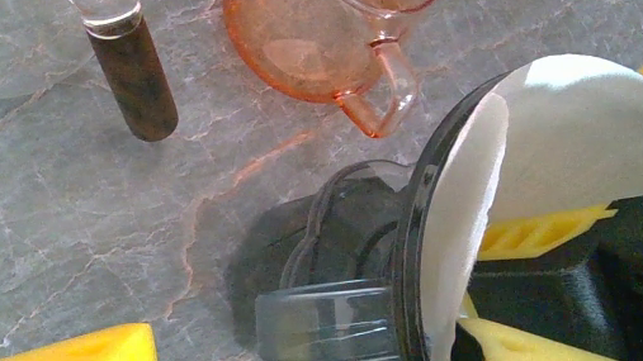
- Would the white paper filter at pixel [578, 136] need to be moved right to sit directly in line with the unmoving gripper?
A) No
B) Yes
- A)
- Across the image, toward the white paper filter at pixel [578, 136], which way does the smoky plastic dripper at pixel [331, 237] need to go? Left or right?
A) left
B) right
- B)
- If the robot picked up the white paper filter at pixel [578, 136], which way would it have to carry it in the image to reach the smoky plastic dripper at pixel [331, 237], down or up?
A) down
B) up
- A)
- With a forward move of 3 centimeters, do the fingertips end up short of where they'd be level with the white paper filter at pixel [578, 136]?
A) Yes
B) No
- A)
